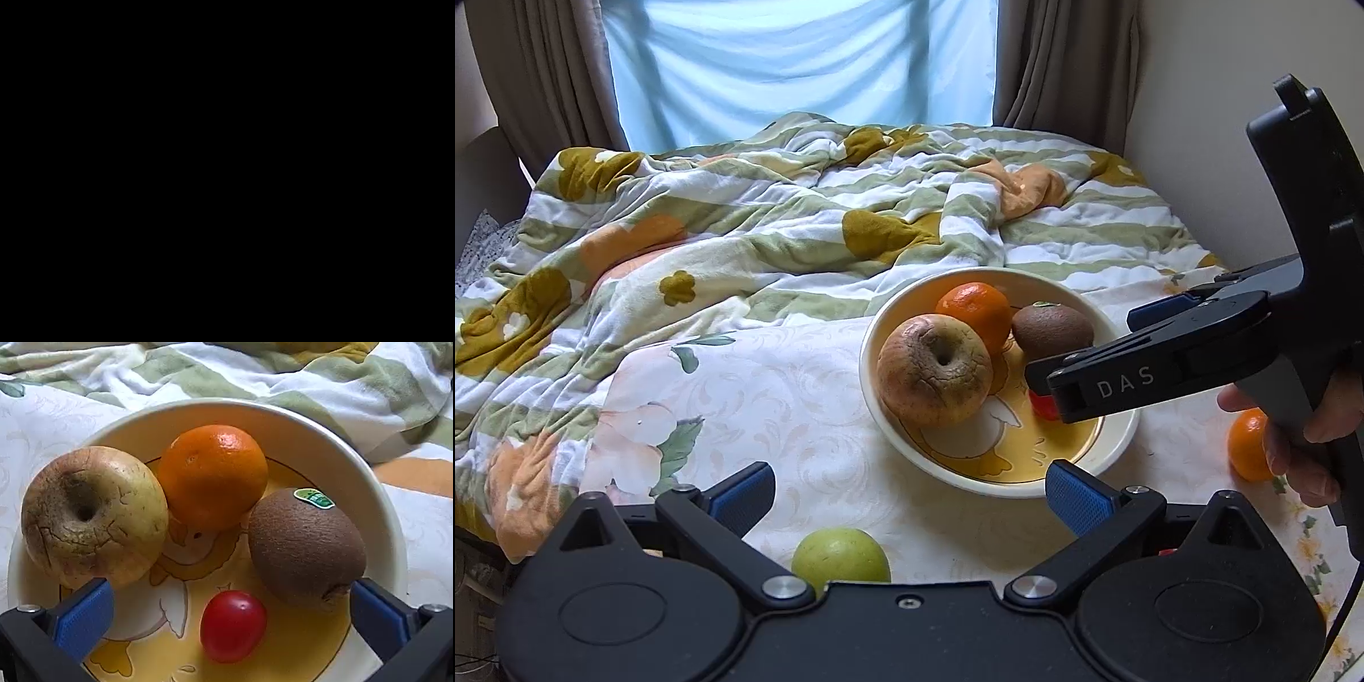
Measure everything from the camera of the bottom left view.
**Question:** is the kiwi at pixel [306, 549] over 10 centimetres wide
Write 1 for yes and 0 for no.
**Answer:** 0

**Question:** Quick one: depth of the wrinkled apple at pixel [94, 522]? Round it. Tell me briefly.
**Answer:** About 18 centimetres.

